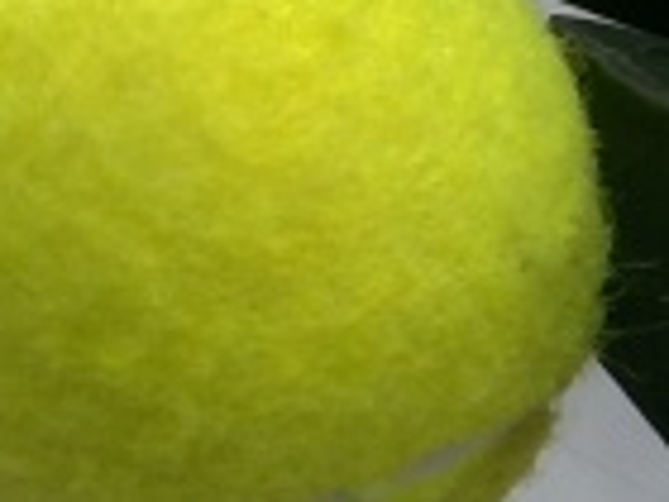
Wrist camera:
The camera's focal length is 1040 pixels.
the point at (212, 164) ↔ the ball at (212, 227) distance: 0.004 metres
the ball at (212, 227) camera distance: 0.074 metres
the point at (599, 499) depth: 0.338 metres
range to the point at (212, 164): 0.074 metres
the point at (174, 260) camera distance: 0.074 metres
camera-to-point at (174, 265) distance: 0.074 metres
